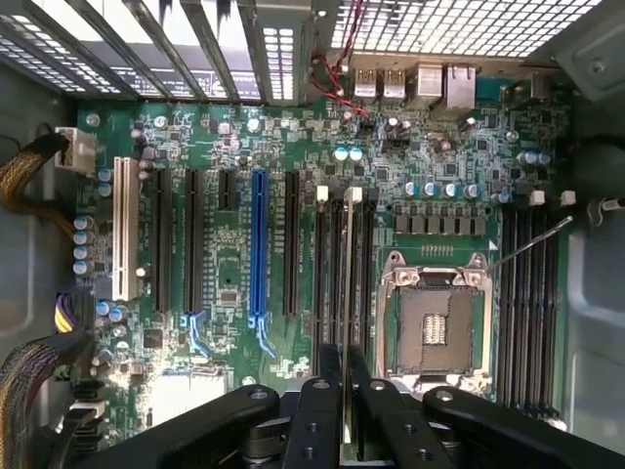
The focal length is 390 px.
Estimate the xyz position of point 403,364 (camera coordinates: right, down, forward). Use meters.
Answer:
(0.060, 0.082, 0.251)

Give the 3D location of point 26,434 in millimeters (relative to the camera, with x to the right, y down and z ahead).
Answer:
(-126, 87, 169)

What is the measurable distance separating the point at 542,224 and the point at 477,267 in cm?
5.1

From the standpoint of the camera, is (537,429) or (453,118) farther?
(453,118)

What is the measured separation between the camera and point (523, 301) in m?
0.25

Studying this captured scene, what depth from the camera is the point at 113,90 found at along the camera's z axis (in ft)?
0.74

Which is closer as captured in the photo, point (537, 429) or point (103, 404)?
point (537, 429)

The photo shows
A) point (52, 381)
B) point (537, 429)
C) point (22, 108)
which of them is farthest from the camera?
point (52, 381)

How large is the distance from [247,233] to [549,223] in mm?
199

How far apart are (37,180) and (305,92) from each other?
0.531 ft

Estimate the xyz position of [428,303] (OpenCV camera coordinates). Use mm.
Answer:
(76, 42, 251)

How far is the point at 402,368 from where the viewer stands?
0.822 ft

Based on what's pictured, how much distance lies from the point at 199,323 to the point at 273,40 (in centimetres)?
17.1

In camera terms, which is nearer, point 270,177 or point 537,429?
point 537,429

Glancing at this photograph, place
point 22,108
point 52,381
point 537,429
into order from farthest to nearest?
point 52,381 > point 22,108 > point 537,429

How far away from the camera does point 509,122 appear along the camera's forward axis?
254 millimetres

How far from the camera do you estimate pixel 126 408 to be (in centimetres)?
24.4

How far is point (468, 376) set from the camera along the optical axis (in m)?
0.25

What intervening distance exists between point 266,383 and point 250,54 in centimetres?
19.3

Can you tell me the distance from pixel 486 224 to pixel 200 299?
193mm

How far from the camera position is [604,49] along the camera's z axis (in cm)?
17.8

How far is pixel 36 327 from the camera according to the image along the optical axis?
8.53 inches

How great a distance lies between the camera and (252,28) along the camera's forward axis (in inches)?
5.97
